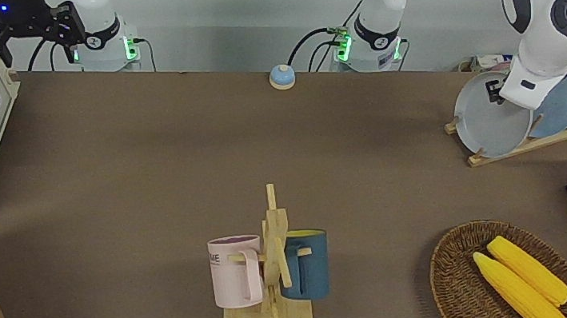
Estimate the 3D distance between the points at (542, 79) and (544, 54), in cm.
8.1
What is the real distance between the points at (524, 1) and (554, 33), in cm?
8.0
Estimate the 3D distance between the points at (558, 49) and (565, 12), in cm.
5.4
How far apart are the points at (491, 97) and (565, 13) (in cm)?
27.9
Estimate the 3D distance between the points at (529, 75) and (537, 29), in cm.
11.4
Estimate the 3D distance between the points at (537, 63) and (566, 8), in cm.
11.1
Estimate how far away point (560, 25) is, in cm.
67.8
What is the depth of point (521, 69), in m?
0.81
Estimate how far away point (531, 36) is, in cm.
74.0
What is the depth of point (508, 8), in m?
0.78
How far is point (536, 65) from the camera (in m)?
0.78
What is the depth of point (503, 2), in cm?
79.7
